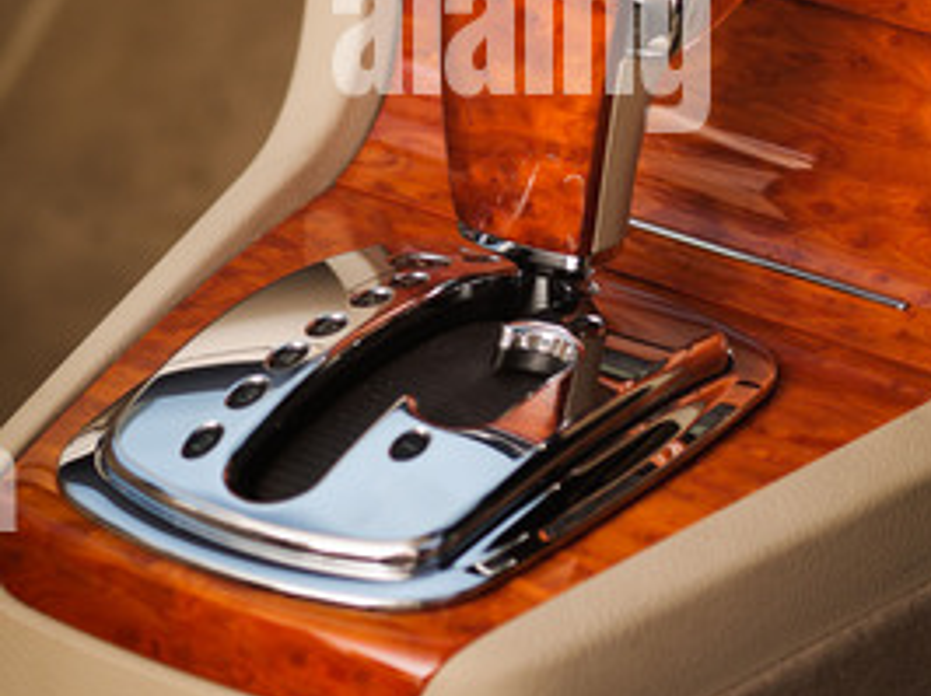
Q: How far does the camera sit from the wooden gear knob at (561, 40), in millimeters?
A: ~953 millimeters
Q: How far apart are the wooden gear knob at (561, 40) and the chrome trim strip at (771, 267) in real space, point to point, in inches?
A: ~5.2 inches
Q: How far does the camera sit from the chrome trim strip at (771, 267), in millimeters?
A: ~1050 millimeters
